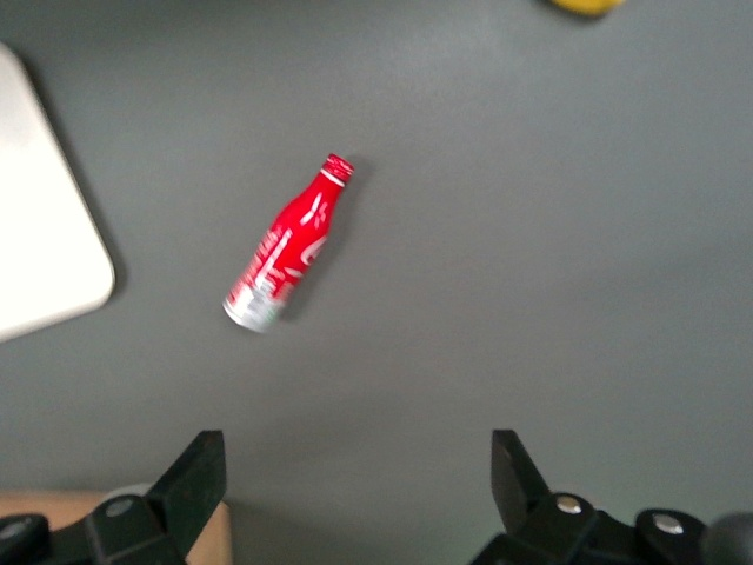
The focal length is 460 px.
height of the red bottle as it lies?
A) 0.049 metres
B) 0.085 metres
A
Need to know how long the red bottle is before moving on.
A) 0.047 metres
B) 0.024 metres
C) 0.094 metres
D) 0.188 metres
D
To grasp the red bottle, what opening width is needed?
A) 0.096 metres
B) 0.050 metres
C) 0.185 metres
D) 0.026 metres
B
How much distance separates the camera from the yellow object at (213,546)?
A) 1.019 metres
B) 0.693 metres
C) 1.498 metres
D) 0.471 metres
D
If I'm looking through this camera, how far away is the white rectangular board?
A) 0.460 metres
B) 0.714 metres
A
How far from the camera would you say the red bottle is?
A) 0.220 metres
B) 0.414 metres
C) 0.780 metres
B
